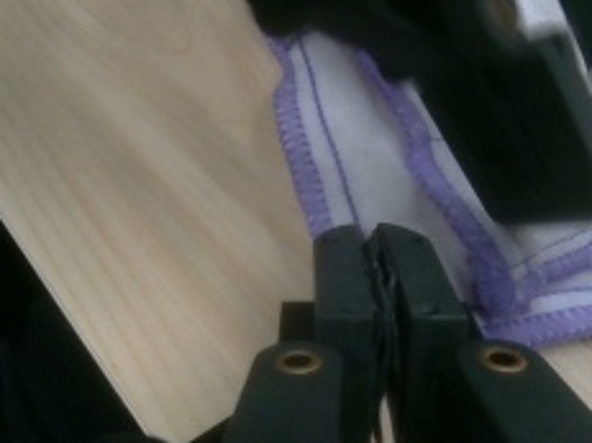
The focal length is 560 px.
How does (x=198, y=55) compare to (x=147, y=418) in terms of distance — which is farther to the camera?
(x=198, y=55)

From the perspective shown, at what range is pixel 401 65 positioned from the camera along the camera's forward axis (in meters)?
0.096

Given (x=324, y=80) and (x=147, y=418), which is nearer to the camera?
(x=147, y=418)

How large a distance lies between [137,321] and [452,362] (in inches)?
3.02

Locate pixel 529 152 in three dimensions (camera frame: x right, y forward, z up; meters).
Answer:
(0.041, 0.096, 0.012)

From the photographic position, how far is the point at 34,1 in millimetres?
161

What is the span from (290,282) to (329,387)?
0.207 feet

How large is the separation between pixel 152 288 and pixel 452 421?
0.255 feet

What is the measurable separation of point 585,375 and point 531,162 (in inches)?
2.04

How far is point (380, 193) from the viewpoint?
0.120m

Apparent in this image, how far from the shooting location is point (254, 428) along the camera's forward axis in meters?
0.057

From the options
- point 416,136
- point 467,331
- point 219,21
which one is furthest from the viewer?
point 219,21

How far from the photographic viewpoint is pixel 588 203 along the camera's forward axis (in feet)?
0.315

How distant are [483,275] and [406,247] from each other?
0.031 m

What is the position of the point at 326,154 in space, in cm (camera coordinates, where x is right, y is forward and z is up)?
(0.8, 13.8, 1.6)

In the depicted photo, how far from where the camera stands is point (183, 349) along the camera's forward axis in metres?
0.120

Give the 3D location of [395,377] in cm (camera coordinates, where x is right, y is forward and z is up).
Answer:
(1.4, 7.9, -2.2)

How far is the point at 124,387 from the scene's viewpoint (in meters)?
0.117

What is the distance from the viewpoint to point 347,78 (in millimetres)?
147

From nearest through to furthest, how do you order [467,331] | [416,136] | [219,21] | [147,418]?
[467,331] → [147,418] → [416,136] → [219,21]

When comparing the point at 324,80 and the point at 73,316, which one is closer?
the point at 73,316

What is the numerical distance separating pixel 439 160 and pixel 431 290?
50mm

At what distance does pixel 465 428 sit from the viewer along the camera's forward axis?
65mm
